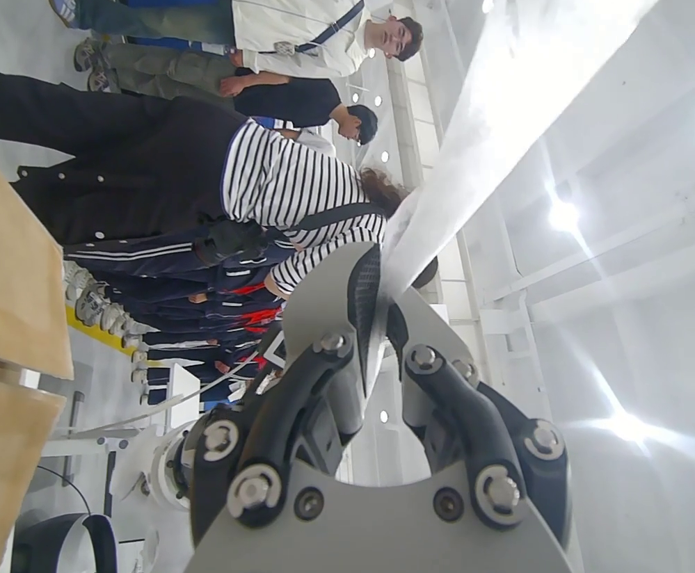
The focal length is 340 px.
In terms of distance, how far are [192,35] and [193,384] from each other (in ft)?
5.71

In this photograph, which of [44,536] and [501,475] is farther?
[44,536]

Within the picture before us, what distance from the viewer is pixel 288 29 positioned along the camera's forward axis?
154.1cm

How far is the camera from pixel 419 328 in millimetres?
100

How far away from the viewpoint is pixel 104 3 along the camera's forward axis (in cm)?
144.3

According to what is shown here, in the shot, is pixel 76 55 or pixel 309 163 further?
pixel 76 55

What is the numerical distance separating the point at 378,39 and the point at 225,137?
4.688 feet

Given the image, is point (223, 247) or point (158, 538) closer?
point (158, 538)

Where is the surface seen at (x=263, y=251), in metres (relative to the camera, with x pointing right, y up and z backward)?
(-0.224, 0.094, -0.912)

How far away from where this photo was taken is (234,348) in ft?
9.61

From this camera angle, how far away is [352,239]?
2.759 ft

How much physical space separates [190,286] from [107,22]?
50.93 inches

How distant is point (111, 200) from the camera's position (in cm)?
72.8

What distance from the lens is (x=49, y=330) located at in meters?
0.25

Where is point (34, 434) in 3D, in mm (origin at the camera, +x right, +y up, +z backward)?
(-216, -102, -238)

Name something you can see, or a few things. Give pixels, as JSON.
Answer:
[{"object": "tape", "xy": [517, 76]}]

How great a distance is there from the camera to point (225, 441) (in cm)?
7.5
